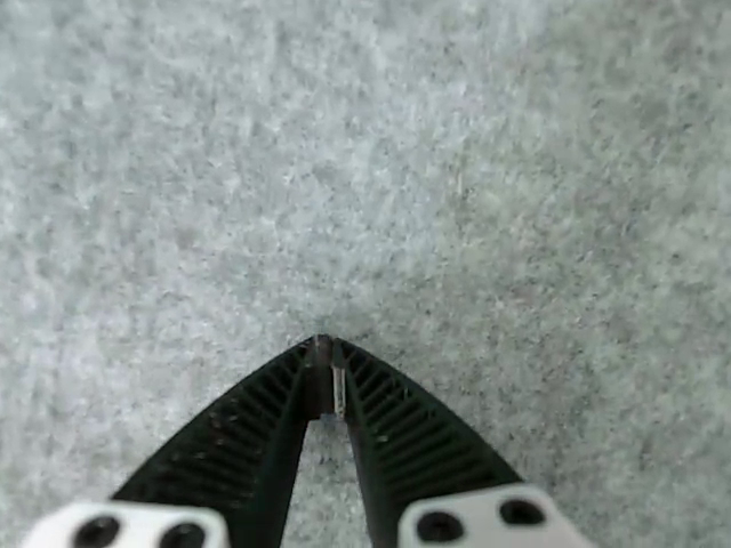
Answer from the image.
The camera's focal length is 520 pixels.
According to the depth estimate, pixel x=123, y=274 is 117 millimetres from the camera.
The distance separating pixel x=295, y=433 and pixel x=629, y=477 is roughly 80 millimetres.
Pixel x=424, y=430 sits 92 millimetres from the camera.
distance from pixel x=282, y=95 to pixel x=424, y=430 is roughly 75 millimetres
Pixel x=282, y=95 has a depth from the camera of 113 millimetres.
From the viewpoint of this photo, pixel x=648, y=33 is 111 millimetres away.
